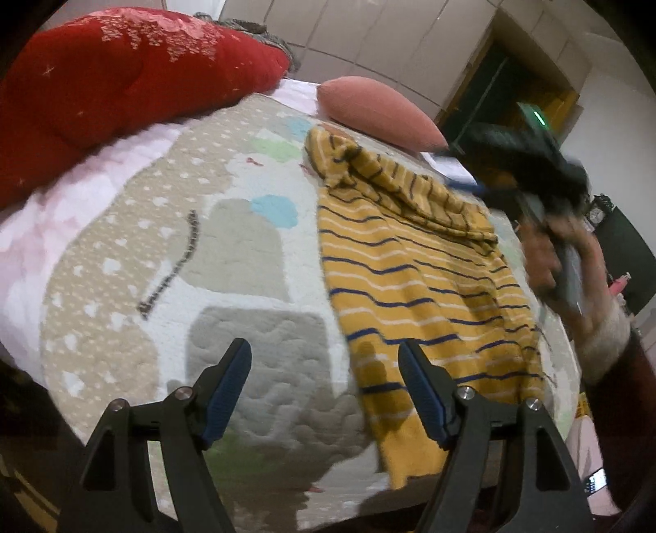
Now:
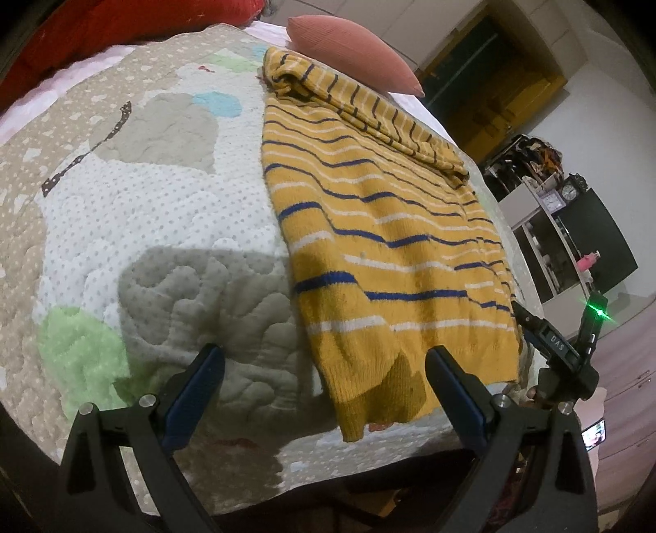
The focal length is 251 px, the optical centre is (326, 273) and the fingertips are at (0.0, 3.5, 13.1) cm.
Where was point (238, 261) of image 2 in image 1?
[320, 375]
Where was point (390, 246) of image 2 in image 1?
[428, 344]
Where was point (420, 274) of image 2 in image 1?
[450, 365]
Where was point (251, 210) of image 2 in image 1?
[325, 334]
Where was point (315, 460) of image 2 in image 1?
[363, 501]
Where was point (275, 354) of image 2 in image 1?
[349, 435]
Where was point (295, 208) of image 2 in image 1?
[358, 334]
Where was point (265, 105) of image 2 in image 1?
[316, 206]
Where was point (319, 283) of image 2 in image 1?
[378, 390]
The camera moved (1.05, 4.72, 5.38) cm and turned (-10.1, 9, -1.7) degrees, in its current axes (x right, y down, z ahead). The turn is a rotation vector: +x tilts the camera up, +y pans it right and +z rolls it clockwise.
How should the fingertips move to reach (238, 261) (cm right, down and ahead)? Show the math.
Match in image 1: (320, 375)
Lens distortion: too large to triangulate
Estimated depth ~ 11.7 cm
Right of the camera ~ -4.3 cm
Down from the camera ~ -0.6 cm
Offset = (right, down, depth) - fingertips = (-4.3, -0.6, 11.7) - (0.0, 3.5, 13.1) = (-4.3, -4.1, -1.4) cm
Would the fingertips close on that exact spot? no
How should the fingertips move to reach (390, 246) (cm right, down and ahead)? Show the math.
Match in image 1: (428, 344)
Lens distortion: too large to triangulate
Estimated depth ~ 17.1 cm
Right of the camera ~ 4.5 cm
Down from the camera ~ -1.9 cm
Offset = (right, down, depth) - fingertips = (4.5, -1.9, 17.1) - (0.0, 3.5, 13.1) = (4.5, -5.4, 4.0) cm
Would the fingertips close on that exact spot? no
